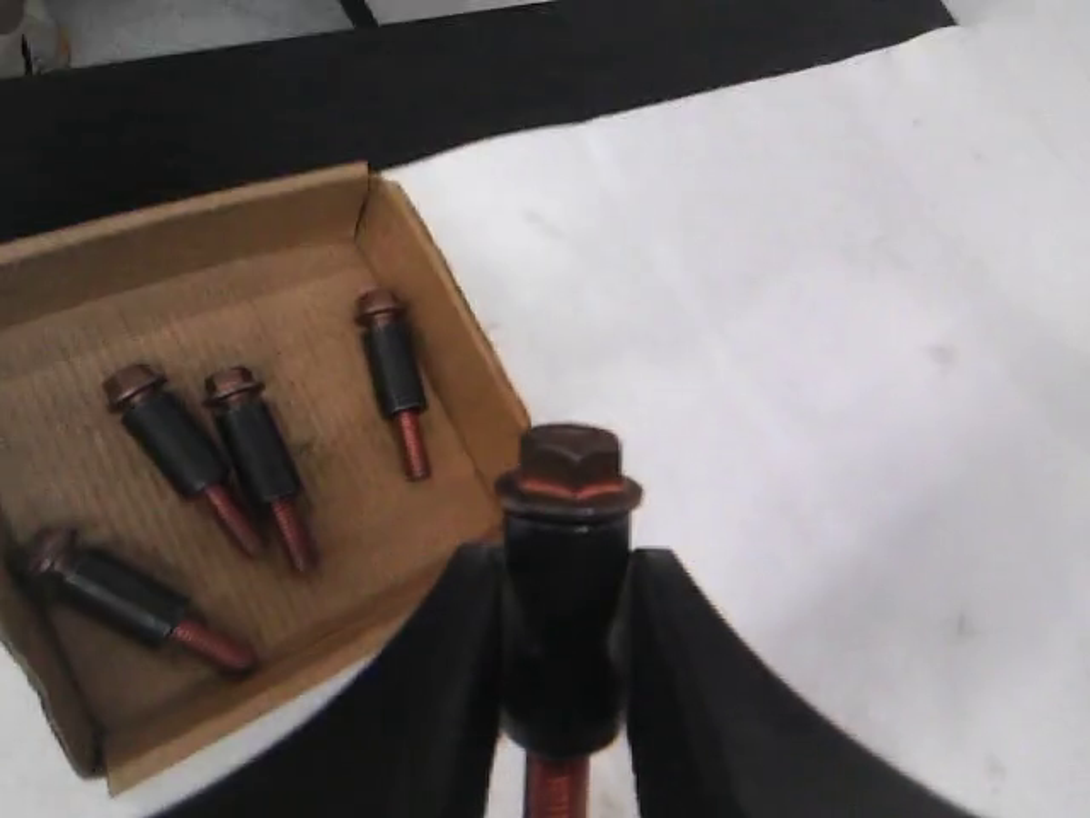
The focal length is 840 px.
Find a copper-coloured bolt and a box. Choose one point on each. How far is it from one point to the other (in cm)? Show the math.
Copper-coloured bolt: pixel (380, 314), depth ≈ 28.9 cm
Box: pixel (247, 276), depth ≈ 28.6 cm
Difference in the image plane ≈ 4.6 cm
Depth difference = 28.9 − 28.6 = 0.3 cm
Distance = √(difference in the image plane² + depth difference²) = √(4.6² + 0.3²) = 4.6 cm
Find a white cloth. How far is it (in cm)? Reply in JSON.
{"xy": [808, 282], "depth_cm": 40.6}
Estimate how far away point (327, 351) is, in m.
0.290
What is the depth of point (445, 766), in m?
0.068
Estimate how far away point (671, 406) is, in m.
0.350
